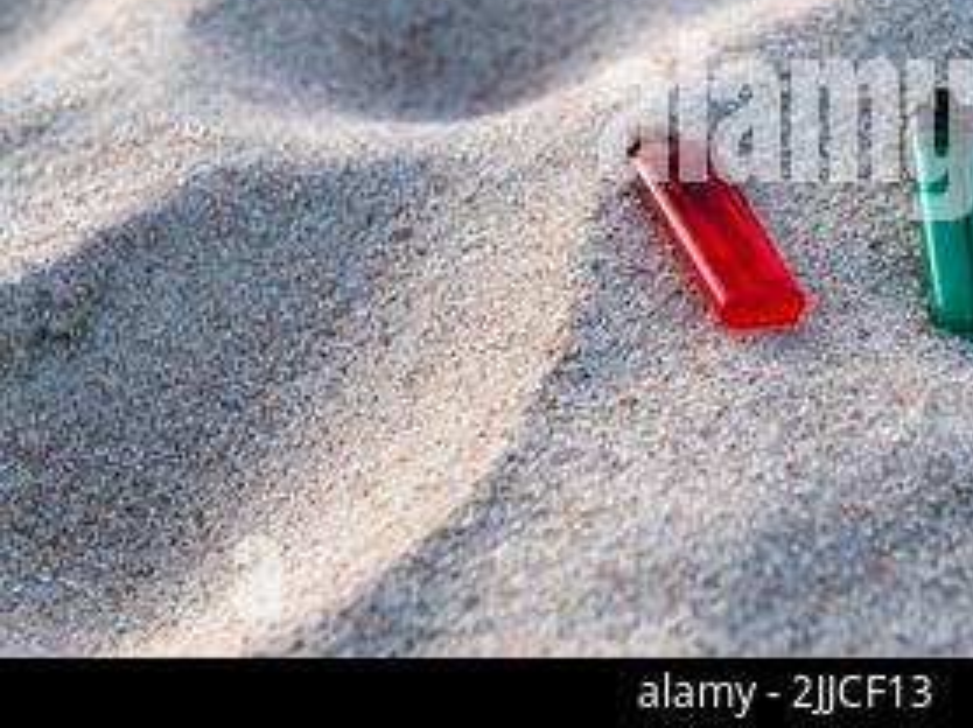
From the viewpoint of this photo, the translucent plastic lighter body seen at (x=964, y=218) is 0.723 m away.
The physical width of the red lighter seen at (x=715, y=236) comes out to 0.021 m.
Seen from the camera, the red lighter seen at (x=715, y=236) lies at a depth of 0.713 m.
